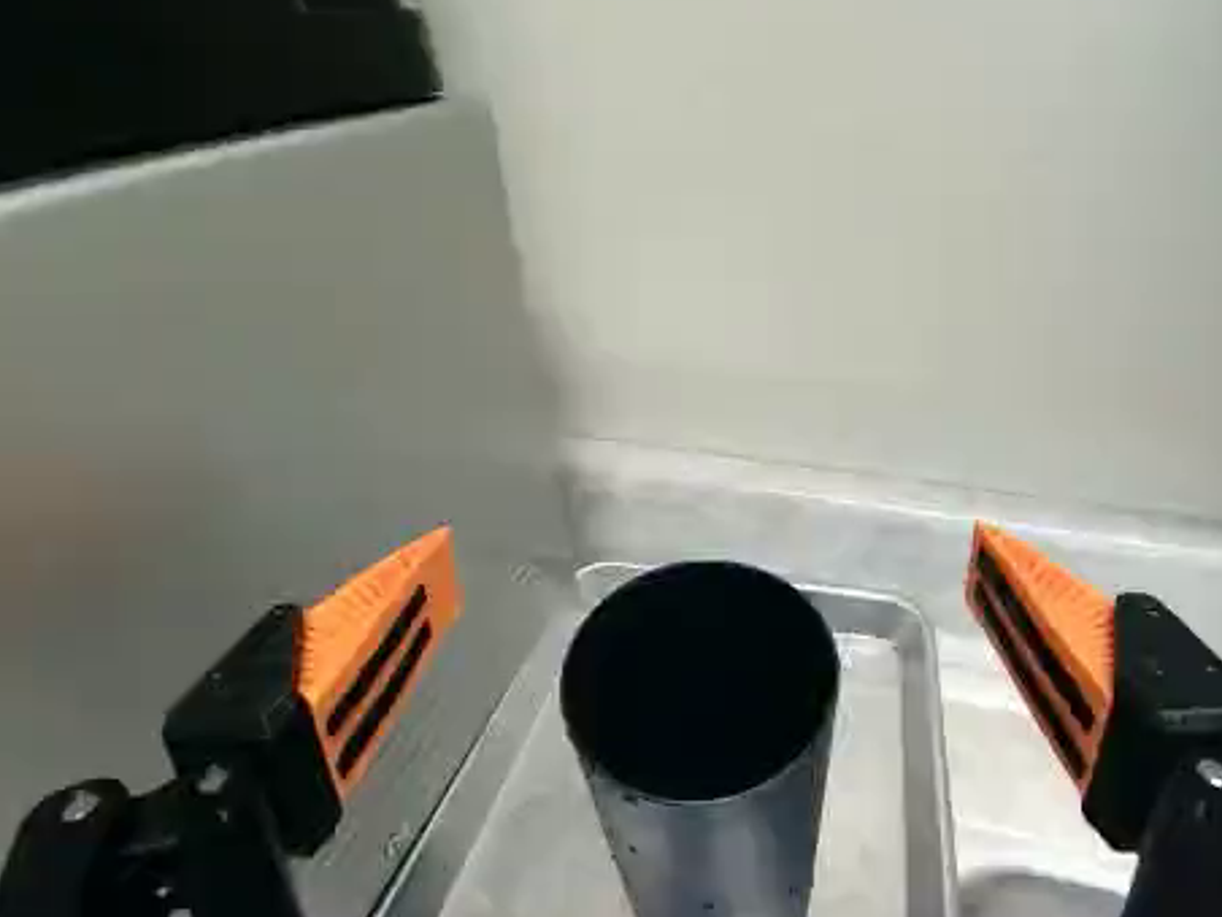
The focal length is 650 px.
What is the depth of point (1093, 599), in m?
0.139
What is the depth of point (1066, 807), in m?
0.326
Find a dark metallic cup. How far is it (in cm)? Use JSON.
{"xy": [701, 672], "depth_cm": 25.8}
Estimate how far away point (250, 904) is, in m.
0.087
